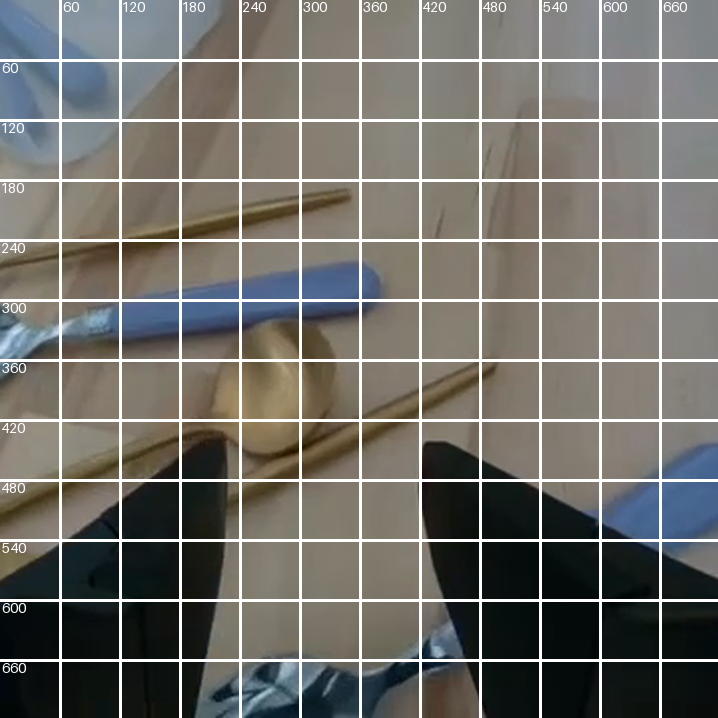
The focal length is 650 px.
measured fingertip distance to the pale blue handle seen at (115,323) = 120mm
